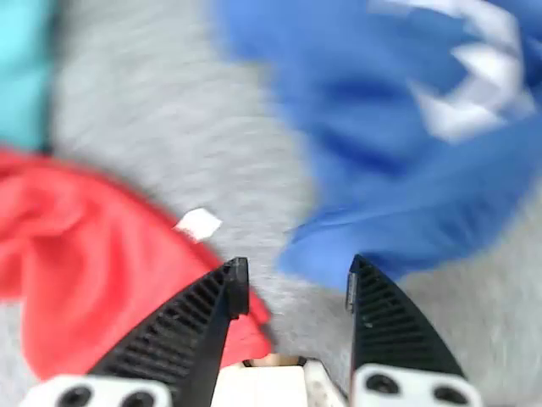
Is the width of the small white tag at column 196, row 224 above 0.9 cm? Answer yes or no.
Yes
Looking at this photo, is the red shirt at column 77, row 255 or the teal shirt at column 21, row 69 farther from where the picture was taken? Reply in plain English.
Given the red shirt at column 77, row 255 and the teal shirt at column 21, row 69, the farther one from the lens is the red shirt.
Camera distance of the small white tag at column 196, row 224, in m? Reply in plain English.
The distance from the camera to the small white tag at column 196, row 224 is 0.22 m.
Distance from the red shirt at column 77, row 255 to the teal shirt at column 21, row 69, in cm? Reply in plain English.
Measured in 3D, the distance from the teal shirt at column 21, row 69 to the red shirt at column 77, row 255 is 11 cm.
